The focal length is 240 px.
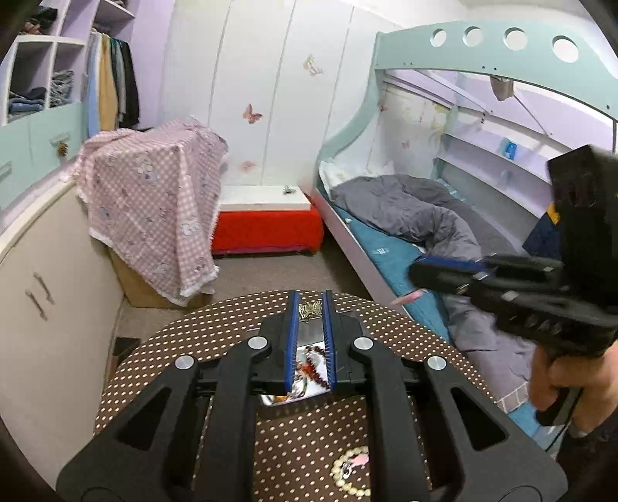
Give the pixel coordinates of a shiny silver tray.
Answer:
(314, 335)

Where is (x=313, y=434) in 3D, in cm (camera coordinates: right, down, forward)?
(0.4, 22.0, 20.1)

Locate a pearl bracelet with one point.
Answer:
[352, 473]

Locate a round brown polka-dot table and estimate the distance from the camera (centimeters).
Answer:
(216, 327), 30.5 centimeters

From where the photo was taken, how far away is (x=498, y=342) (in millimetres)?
528

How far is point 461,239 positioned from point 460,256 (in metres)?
0.093

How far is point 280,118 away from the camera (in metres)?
1.392

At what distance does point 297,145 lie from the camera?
5.006 ft

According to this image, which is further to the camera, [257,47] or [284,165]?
[284,165]

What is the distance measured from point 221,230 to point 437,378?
1.379m

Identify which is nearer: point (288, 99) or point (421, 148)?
point (288, 99)

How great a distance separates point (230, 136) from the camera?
136.0cm

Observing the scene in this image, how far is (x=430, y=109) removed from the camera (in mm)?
1599

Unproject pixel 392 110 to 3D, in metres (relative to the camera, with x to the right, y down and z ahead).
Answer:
(0.620, -0.968, 1.542)

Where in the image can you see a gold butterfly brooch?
(309,309)

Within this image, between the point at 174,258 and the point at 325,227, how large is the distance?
3.518 ft

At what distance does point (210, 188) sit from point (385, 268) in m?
0.938

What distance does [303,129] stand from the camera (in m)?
1.477

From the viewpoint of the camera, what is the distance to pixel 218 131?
131.4 centimetres

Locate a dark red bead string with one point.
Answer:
(314, 362)

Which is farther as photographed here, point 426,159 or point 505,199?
point 426,159

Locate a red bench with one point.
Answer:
(265, 227)

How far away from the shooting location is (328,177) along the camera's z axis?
152.9 centimetres
